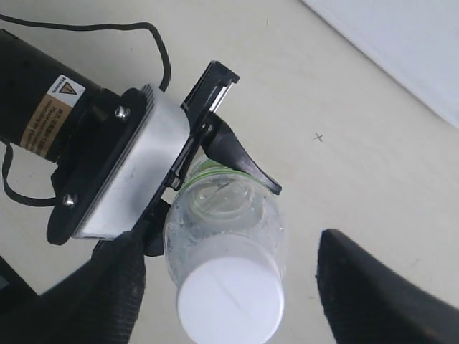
For the fingers to line up with the cap at pixel (229, 297), the hand should shift 0.1 cm left.
Aligning the fingers with the cap at pixel (229, 297), as seen in the wrist camera, takes a vertical move of 1.9 cm down.
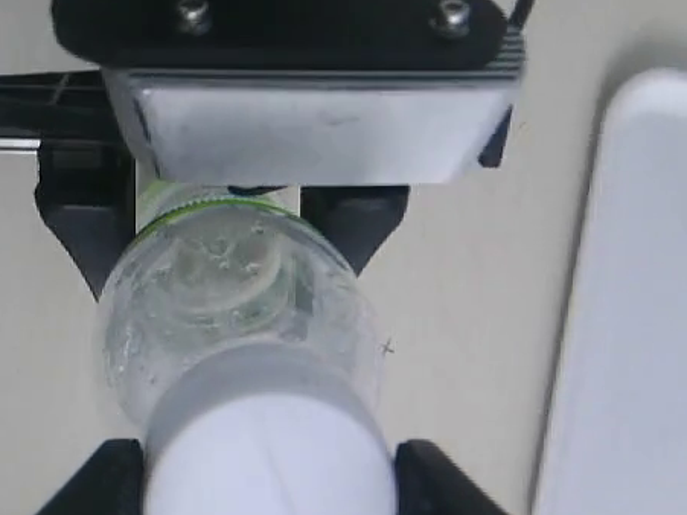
For the fingers to line up with the white bottle cap at pixel (267, 502), the hand should shift 0.1 cm left.
